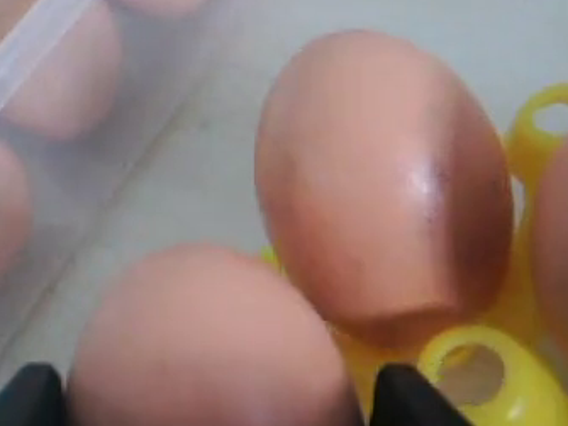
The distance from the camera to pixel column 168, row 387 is 10 cm.
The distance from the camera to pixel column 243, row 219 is 21 cm.
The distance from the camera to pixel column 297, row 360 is 10 cm.
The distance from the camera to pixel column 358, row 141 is 13 cm.
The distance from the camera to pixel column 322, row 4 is 25 cm.
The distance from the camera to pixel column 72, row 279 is 22 cm.
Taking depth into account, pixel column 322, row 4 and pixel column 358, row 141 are 13 cm apart.
